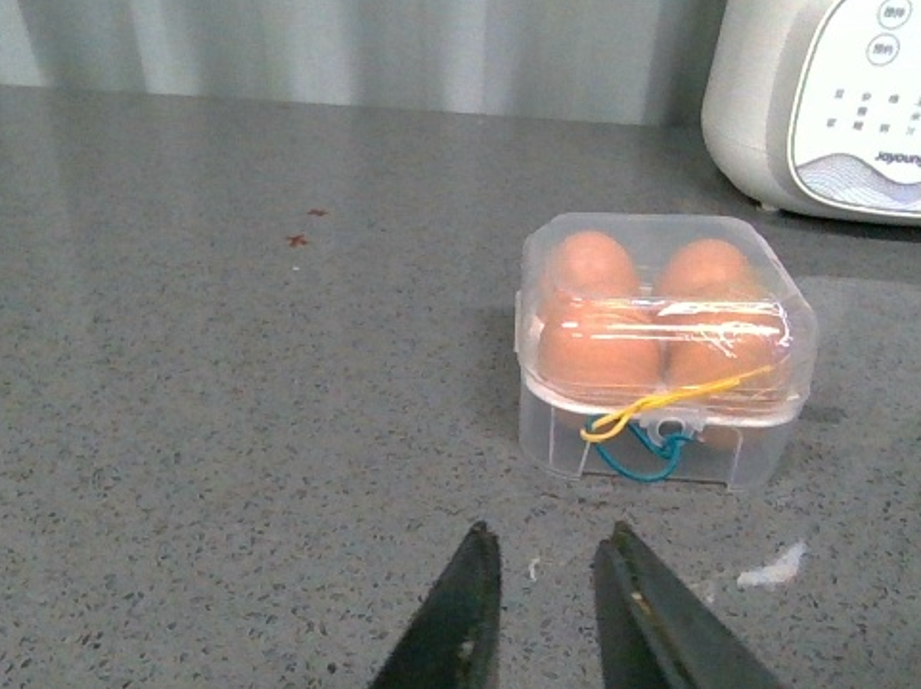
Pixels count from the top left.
For a two-finger grasp, how wide is the smooth orange-brown egg located at [598, 353]? Measure in inches.
Answer: 1.6
Estimate the distance between the camera and the white kitchen appliance. Measure in inches.
Answer: 16.9
Determine the distance from the smooth orange-brown egg located at [598, 353] to the white kitchen appliance located at [897, 81]. Measure in inches.
Answer: 12.4
